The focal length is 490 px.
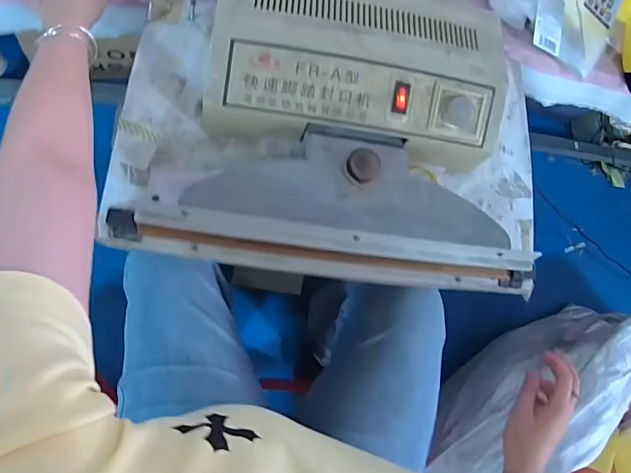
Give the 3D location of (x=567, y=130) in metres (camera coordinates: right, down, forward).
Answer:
(0.840, -0.309, 1.437)

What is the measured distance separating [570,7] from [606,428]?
2.262 ft

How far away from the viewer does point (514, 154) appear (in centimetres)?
56.8

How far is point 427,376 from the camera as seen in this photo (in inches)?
26.08

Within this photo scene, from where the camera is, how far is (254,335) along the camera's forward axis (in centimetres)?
112.5

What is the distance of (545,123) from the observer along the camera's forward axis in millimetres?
1353

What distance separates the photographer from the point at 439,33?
461 millimetres

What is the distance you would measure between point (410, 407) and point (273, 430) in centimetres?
37.2

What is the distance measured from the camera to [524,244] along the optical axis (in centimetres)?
55.1

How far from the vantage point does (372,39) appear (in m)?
0.444

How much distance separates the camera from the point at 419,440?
24.19 inches

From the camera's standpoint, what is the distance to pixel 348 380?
65.8cm

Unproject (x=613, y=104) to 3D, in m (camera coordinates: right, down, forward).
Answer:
(0.500, -0.191, 0.681)

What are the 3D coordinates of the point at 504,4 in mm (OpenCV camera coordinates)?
(270, -297, 578)
